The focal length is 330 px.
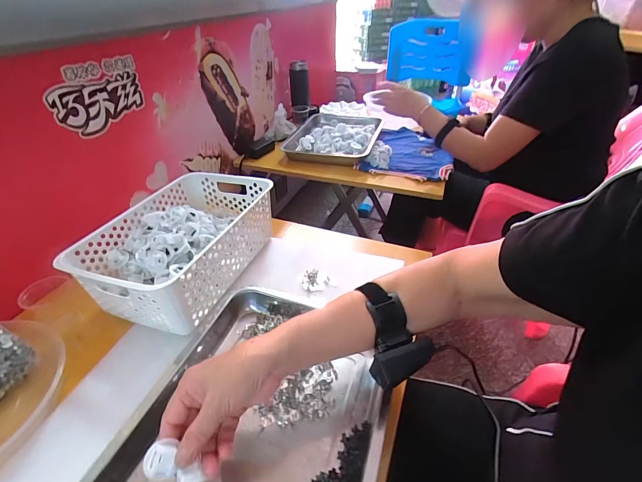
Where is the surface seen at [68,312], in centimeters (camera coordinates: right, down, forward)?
(-42.0, 11.9, 55.1)

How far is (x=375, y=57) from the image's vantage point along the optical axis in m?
2.208

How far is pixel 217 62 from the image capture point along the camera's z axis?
0.804m

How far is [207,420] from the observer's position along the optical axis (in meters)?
0.311

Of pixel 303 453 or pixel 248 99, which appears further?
pixel 248 99

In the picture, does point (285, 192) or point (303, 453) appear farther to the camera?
point (285, 192)

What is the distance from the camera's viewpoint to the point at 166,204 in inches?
25.80

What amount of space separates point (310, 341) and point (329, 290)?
22.4cm

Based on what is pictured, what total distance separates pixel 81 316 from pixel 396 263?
0.555m

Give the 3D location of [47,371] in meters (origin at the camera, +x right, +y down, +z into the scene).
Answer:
(-0.393, 0.187, 0.476)

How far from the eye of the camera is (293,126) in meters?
1.045

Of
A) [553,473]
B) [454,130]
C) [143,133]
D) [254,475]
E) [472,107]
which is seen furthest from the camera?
[472,107]

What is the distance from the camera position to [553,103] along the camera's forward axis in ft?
2.376

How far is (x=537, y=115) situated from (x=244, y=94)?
2.444ft

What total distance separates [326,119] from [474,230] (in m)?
0.595

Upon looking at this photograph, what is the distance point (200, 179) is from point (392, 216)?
25.53 inches

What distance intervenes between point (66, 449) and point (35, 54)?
57.2cm

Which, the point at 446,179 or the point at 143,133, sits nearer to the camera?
the point at 143,133

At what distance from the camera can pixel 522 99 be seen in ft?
2.377

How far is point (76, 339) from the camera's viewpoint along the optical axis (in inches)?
21.56

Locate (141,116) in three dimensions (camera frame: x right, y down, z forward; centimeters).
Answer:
(-36.6, -25.4, 67.4)

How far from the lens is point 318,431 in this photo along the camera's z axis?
0.395 metres

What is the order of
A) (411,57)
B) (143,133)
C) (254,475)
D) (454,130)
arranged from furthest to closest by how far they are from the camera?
1. (411,57)
2. (454,130)
3. (143,133)
4. (254,475)
